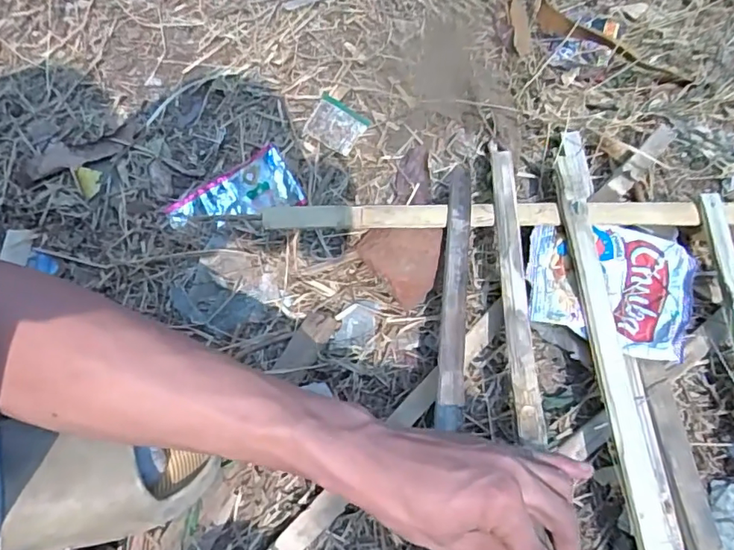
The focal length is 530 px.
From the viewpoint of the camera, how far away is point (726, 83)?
1.791 feet

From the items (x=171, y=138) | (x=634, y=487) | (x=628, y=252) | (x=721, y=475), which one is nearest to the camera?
(x=634, y=487)

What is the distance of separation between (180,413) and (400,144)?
0.359 m

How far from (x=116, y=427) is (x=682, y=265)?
428mm

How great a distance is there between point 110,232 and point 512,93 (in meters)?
0.432

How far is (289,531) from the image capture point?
39.5 centimetres

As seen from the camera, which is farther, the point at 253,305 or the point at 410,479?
the point at 253,305

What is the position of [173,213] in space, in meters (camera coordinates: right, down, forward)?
(-0.194, -0.062, 0.531)

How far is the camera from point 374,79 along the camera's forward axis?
1.894 ft

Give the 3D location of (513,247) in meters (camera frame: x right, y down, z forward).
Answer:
(0.121, -0.023, 0.437)

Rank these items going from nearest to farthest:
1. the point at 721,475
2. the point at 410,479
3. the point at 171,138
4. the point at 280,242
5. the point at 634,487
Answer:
the point at 410,479 → the point at 634,487 → the point at 721,475 → the point at 280,242 → the point at 171,138

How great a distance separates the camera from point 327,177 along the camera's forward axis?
54.9 centimetres

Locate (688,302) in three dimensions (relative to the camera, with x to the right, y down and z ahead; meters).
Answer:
(0.250, 0.022, 0.412)

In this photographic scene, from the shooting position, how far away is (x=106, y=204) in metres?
0.534

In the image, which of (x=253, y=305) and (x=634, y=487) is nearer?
(x=634, y=487)

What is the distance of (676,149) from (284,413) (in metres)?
0.482

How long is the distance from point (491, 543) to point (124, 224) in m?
0.426

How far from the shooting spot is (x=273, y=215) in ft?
1.553

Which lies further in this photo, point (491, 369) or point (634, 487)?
point (491, 369)

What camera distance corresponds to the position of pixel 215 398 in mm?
294

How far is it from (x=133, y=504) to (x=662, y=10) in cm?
74.1

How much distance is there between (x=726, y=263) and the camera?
43.0 cm

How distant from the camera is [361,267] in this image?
509mm
